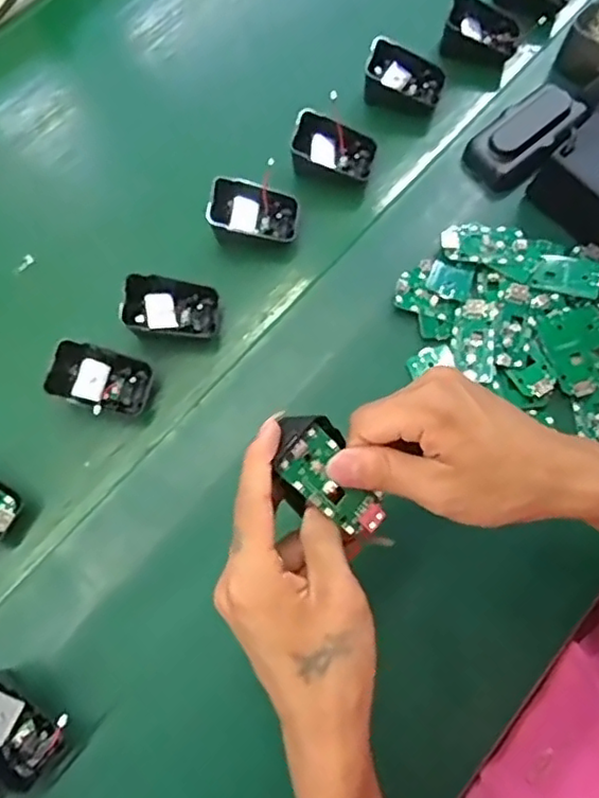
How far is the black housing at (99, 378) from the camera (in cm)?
46.6
